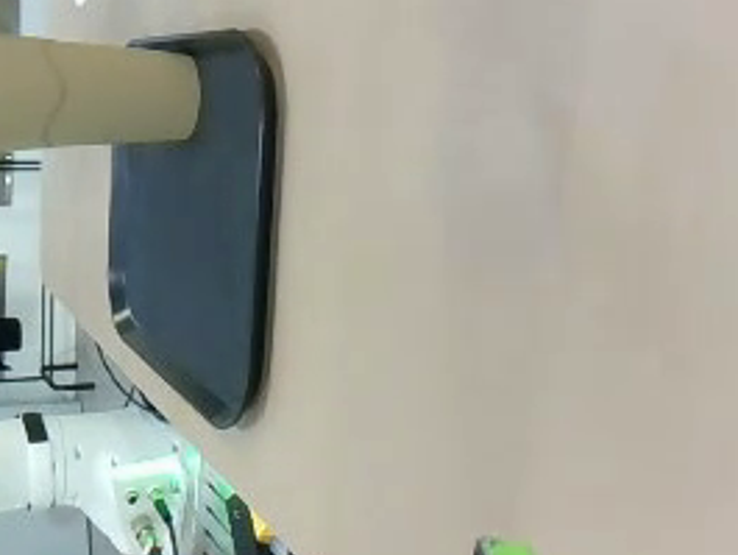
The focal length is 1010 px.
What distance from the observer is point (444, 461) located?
1.496ft

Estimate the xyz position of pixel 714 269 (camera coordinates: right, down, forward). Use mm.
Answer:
(113, -3, 317)

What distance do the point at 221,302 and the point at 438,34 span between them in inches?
11.82

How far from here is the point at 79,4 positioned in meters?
1.062

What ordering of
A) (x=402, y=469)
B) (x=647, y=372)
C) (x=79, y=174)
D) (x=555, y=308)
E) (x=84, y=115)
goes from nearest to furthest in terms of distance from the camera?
(x=647, y=372), (x=555, y=308), (x=402, y=469), (x=84, y=115), (x=79, y=174)

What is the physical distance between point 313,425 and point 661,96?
307 mm

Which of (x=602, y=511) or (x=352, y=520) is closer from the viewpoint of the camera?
(x=602, y=511)

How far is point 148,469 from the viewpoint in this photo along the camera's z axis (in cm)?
114.2

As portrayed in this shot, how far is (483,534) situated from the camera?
0.428 metres

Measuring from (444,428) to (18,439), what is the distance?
78.6 cm

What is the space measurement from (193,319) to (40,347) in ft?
12.957

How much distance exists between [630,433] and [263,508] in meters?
0.341

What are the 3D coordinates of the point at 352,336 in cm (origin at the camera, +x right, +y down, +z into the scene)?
(-0.8, 3.1, 53.1)

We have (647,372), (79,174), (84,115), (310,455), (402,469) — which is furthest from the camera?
(79,174)

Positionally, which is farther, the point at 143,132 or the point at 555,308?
the point at 143,132

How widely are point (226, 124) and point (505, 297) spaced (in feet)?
1.045

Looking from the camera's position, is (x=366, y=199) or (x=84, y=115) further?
(x=84, y=115)

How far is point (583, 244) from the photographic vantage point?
1.221 feet

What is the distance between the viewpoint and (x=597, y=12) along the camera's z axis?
36.0cm

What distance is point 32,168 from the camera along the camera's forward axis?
435.6cm

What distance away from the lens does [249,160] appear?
2.067ft

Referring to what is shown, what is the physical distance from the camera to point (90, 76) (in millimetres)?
668

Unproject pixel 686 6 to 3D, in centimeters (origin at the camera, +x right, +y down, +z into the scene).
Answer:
(10.9, -8.9, 32.1)
